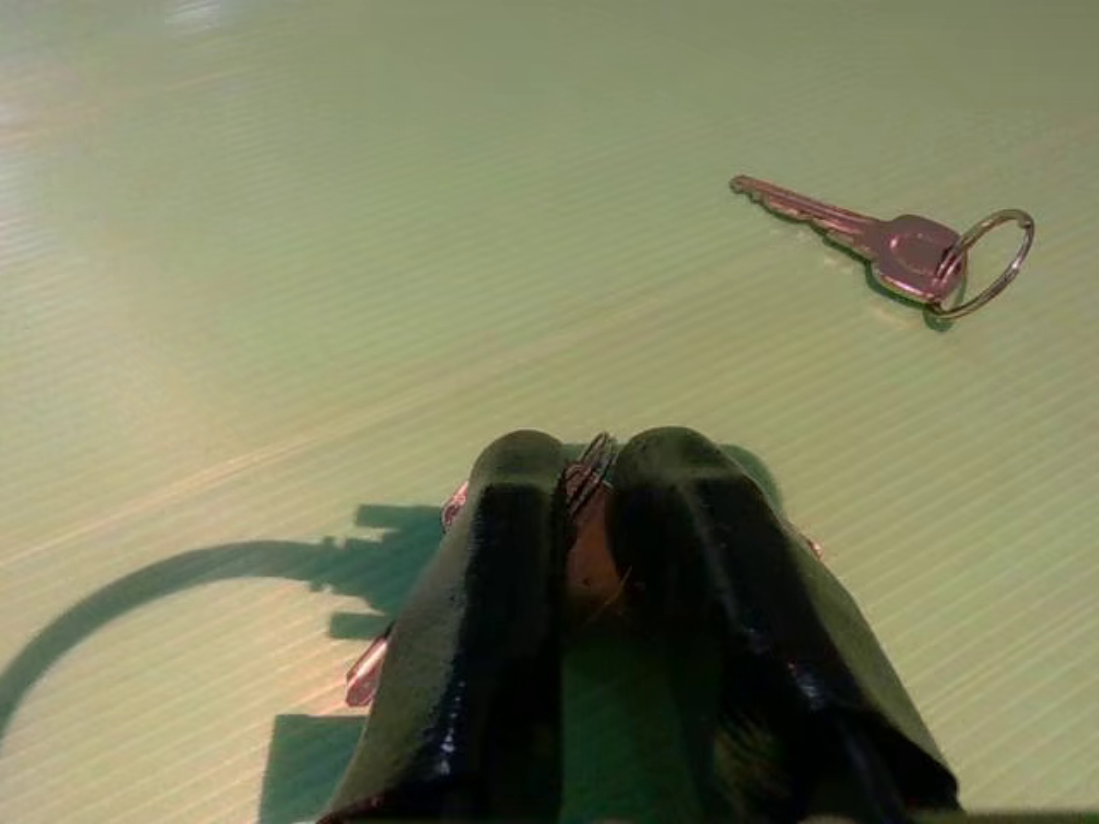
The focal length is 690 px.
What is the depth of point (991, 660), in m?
0.105
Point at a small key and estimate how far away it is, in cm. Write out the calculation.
Pixel: (905, 248)
Opposite edges: (766, 208), (964, 274)
Size in pixels = sqrt((964 - 766)**2 + (274 - 208)**2) = 209 px
True size ~ 4.2 cm
Depth = focal length * true size / size in pixels = 690 * 4.2 / 209 = 13.9 cm
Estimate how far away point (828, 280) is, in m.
0.141
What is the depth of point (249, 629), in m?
0.104
